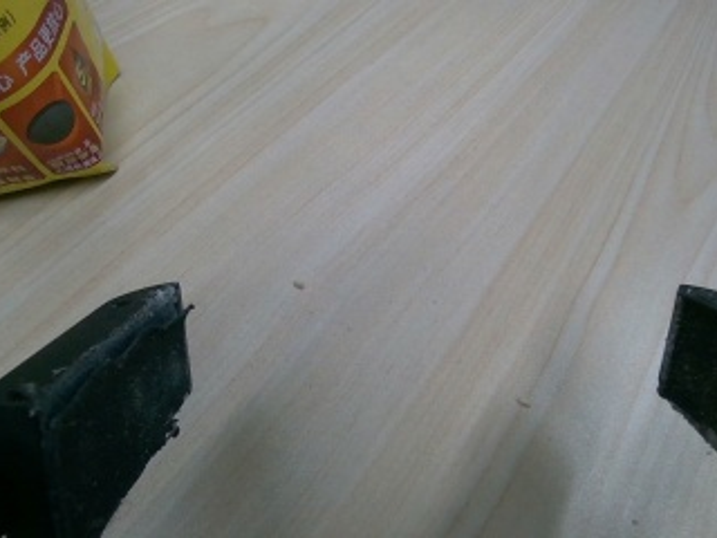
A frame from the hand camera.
**Say the depth of point x=608, y=63.**
In camera coordinates, point x=608, y=63 has a depth of 18.9 centimeters.

**If you stretched a string from point x=317, y=462 straight to point x=357, y=232, how long would it be?**
Taking depth into account, point x=317, y=462 and point x=357, y=232 are 6.4 centimeters apart.

**Estimate the distance from the camera to point x=357, y=232.**
Point x=357, y=232 lies at roughly 14.1 centimeters from the camera.

**From this vantage point, how far off is point x=317, y=462?**
From the viewpoint of this photo, point x=317, y=462 is 10.8 centimeters away.

**how far away is point x=301, y=353 from the camera in this shot**
The z-distance from the camera to point x=301, y=353 is 12.2 centimeters.

**In this picture, how far from the camera is point x=366, y=90?**
Point x=366, y=90 lies at roughly 17.3 centimeters from the camera.

**Range to point x=648, y=415?**
The range from the camera to point x=648, y=415 is 11.5 centimeters.

**the depth at point x=646, y=77?**
The depth at point x=646, y=77 is 18.5 centimeters.

